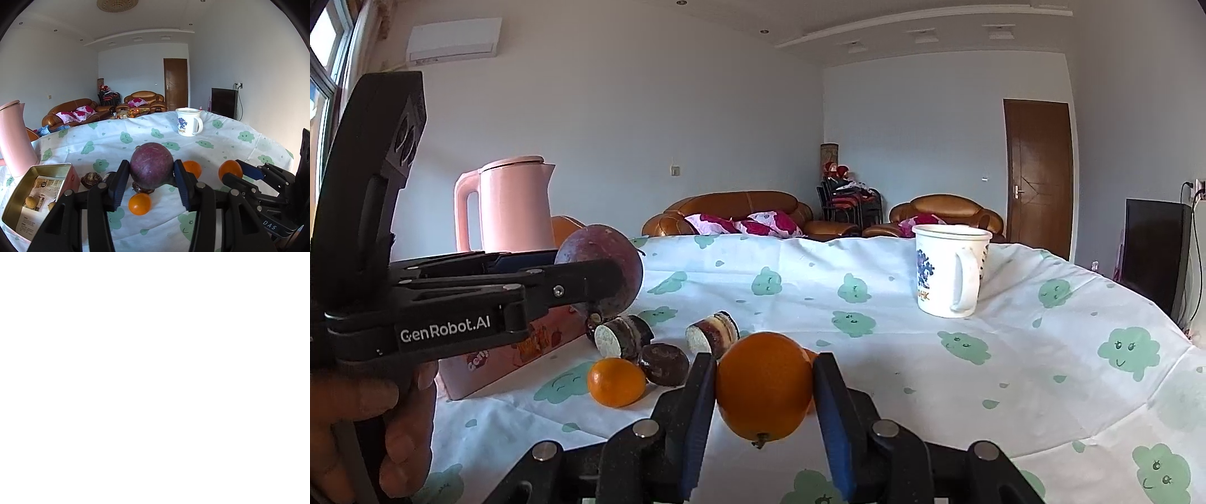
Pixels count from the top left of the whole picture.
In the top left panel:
What's the distance from my viewpoint to the white mug at (189, 120)? Reply in plain English.
I'd say 0.412 m.
What's the distance from my viewpoint to the round purple fruit at (152, 164)? Reply in plain English.
I'd say 0.102 m.
What's the distance from my viewpoint to the point at (166, 200)? Reply in plain English.
I'd say 0.185 m.
What's the distance from my viewpoint to the point at (75, 102)? Reply in plain English.
I'd say 2.666 m.
